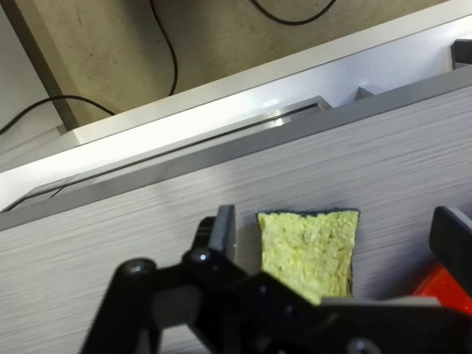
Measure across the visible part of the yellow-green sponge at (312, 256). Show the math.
Actual size ≈ 4.6 cm
Edges: (261, 258), (352, 255)
Size in pixels = √((352 - 261)² + (258 - 255)²) = 91 px
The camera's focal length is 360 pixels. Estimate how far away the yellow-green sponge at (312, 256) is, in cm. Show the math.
Distance from the camera = focal length · actual size / size in pixels = 360 · 4.6 / 91 = 18.2 cm
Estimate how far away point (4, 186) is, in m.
0.703
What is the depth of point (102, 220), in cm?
19.9
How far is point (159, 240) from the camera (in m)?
0.203
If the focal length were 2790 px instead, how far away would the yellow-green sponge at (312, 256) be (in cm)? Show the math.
Distance from the camera = focal length · actual size / size in pixels = 2790 · 4.6 / 91 = 141.0 cm
